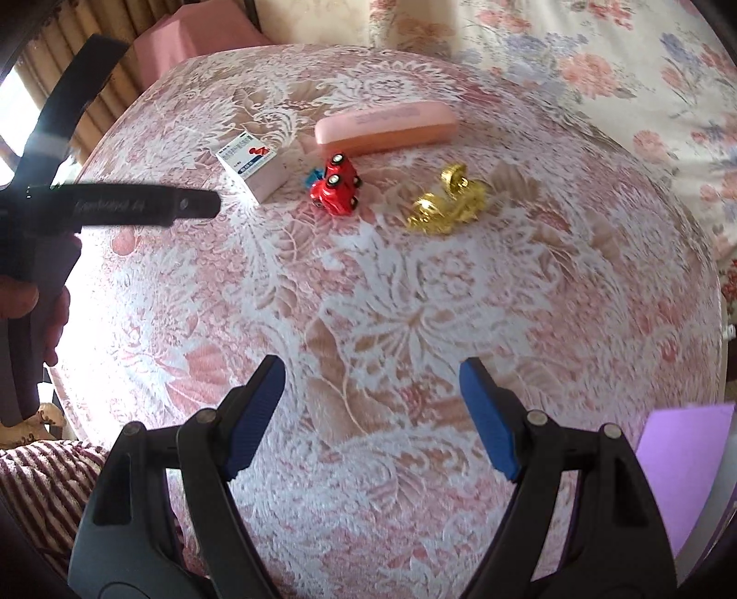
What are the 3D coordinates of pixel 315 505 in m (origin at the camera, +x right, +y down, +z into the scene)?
(-0.038, 0.141, 0.151)

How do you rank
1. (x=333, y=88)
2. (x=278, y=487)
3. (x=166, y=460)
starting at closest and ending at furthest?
(x=166, y=460)
(x=278, y=487)
(x=333, y=88)

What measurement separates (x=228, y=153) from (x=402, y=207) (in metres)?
0.160

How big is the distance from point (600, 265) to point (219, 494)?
12.46 inches

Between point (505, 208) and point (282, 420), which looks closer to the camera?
point (282, 420)

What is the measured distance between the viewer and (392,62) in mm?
332

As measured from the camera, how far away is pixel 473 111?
285 mm

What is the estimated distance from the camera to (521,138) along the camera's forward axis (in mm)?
264

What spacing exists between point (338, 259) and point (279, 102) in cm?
22.8

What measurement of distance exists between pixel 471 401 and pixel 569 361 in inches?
6.06

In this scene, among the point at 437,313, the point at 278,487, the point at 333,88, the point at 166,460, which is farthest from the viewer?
the point at 333,88

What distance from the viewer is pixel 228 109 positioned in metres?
0.258

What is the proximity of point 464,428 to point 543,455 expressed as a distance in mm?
136

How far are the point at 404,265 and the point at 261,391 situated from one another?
152 mm

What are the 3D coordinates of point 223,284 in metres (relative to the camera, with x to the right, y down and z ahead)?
(-0.112, -0.009, 0.193)

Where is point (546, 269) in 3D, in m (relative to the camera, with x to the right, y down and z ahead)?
(0.153, -0.024, 0.213)

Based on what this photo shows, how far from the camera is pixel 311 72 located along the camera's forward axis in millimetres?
298

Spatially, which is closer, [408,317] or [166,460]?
[166,460]

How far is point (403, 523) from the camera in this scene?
15.3cm

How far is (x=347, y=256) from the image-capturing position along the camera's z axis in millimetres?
211

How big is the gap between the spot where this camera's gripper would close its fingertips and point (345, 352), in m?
0.062

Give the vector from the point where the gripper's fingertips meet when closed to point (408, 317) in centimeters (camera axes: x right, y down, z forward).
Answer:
(2.6, -2.2, 7.3)

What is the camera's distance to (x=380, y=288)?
206mm

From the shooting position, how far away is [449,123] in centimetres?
23.4

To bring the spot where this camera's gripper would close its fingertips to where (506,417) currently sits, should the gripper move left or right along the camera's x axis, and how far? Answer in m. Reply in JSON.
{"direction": "right", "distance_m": 0.040}

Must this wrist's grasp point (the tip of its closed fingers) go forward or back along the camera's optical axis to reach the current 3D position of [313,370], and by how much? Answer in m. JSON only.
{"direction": "forward", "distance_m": 0.053}
